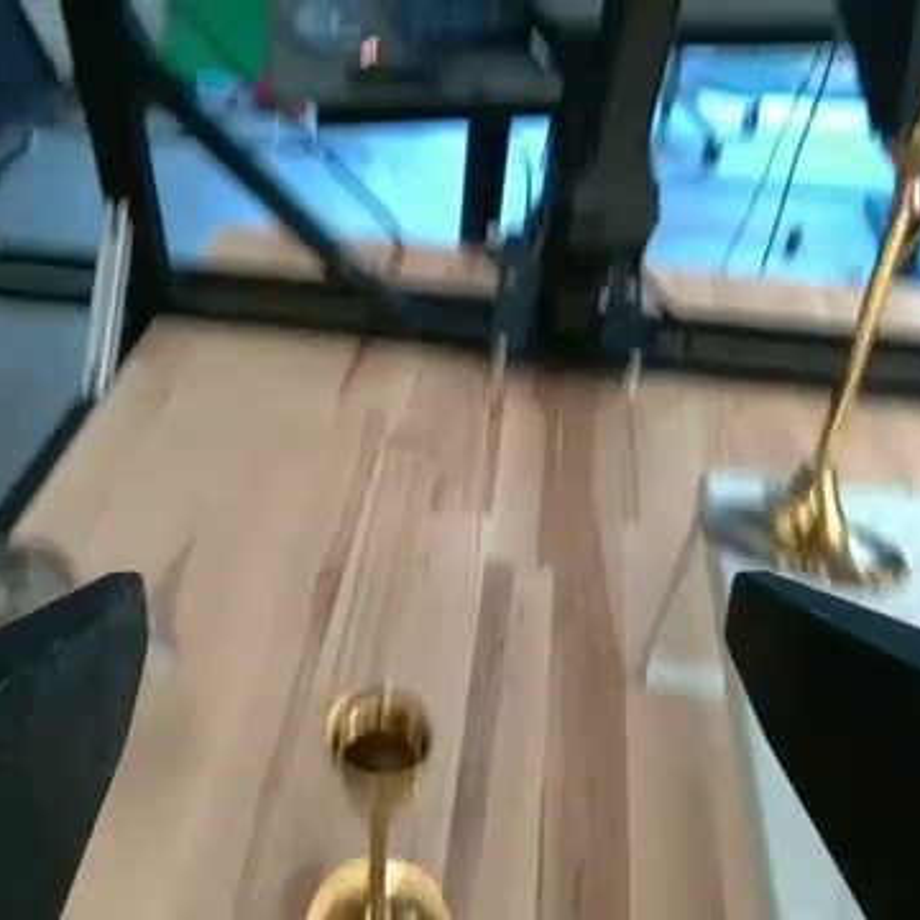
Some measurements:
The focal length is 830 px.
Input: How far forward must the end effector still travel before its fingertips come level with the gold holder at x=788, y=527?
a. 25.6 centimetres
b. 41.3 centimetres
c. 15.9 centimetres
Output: c
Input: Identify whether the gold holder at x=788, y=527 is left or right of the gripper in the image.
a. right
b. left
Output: a
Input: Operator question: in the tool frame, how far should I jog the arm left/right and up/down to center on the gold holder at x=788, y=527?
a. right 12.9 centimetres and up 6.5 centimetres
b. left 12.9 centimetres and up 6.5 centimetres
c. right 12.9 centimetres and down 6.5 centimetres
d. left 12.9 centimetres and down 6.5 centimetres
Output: c
